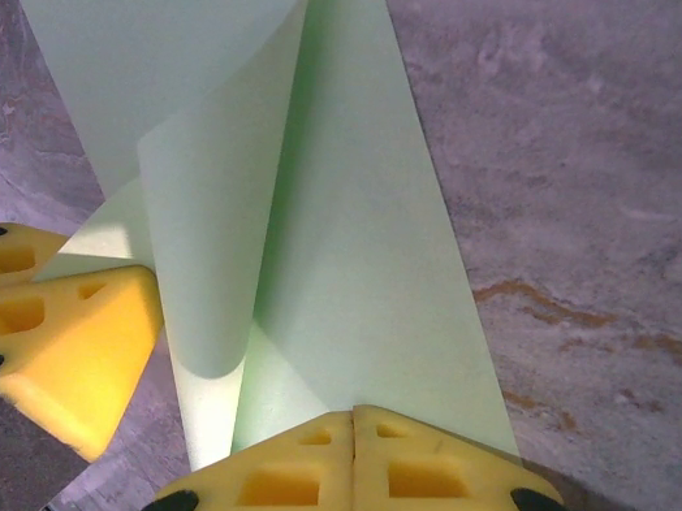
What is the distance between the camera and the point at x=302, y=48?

7.1cm

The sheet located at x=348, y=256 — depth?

8.0cm

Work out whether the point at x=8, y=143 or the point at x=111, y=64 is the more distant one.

The point at x=8, y=143

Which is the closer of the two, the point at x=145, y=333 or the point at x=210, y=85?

The point at x=210, y=85

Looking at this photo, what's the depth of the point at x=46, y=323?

10.0cm

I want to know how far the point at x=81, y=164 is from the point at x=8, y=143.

5.7cm

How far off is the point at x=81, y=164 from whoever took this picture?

13.8cm

